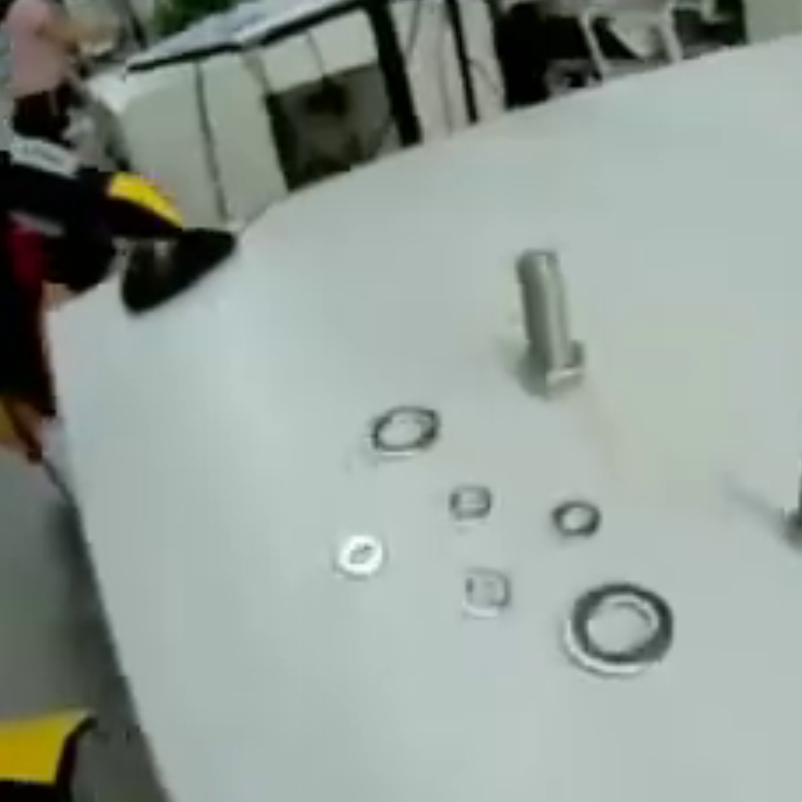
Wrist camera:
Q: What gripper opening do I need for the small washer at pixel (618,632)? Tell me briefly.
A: 3.7 cm, roughly.
